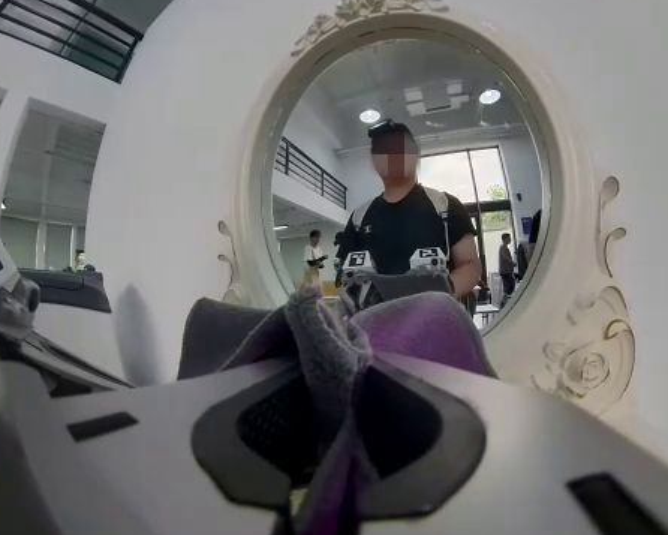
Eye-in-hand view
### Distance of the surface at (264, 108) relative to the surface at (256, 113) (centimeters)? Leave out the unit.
1.9

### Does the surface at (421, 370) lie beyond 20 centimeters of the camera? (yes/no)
no

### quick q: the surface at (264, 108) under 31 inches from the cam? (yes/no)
yes

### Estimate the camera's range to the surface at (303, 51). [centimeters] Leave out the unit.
32.3

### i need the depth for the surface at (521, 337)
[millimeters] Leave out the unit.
206

